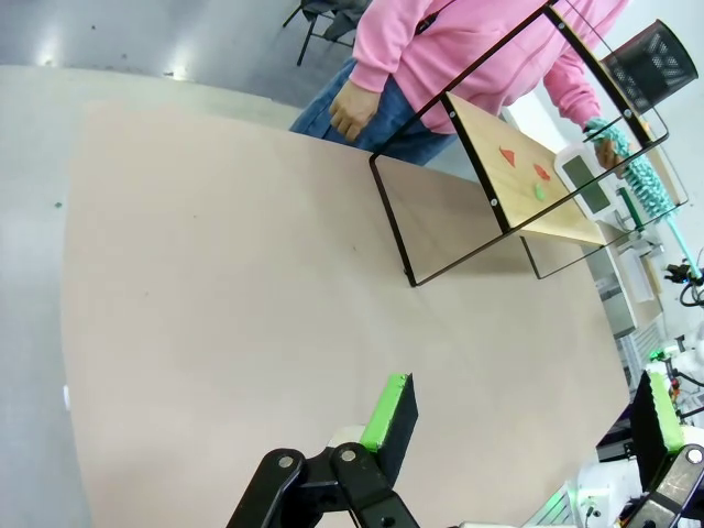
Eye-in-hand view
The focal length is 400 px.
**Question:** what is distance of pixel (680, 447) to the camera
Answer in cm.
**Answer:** 8.1

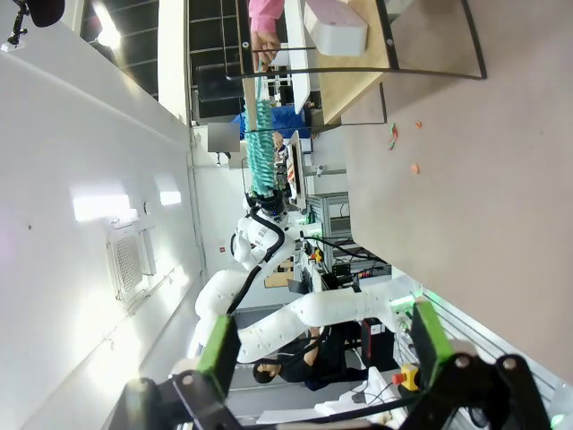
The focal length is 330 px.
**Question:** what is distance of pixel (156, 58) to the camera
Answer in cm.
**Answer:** 527.4

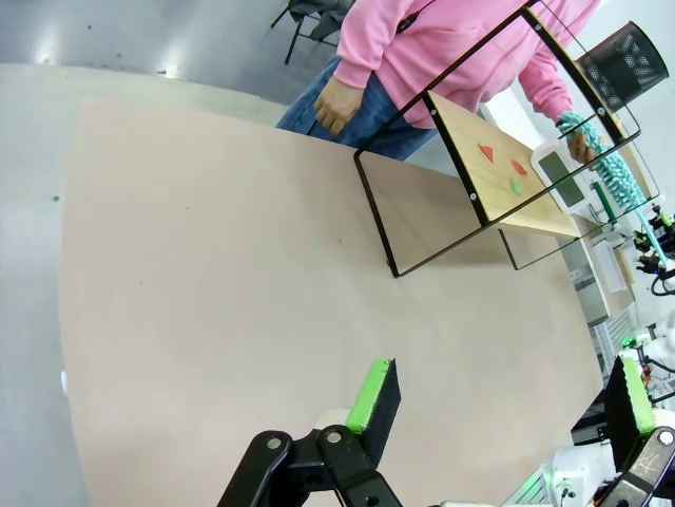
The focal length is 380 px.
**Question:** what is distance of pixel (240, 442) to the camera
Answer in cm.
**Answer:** 33.2

